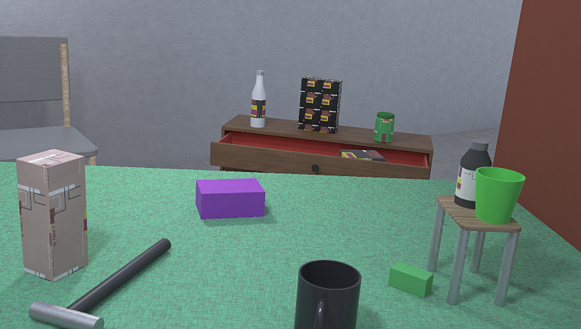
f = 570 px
what depth is the block near <410, 279> at
(Unit: millimeters) Digits only.

983

what depth is the cup near <497, 194> at
(Unit: millimeters) Digits only.

907

what depth is pixel <525, 146> at
(Unit: millimeters) Digits only.

1463

what depth is the box near <53, 213> at
(Unit: millimeters) Digits only.

910

what depth is pixel <68, 148> at
(Unit: millimeters) Digits only.

2201

what depth is the bottle near <468, 173> at
(Unit: millimeters) Digits only.

977

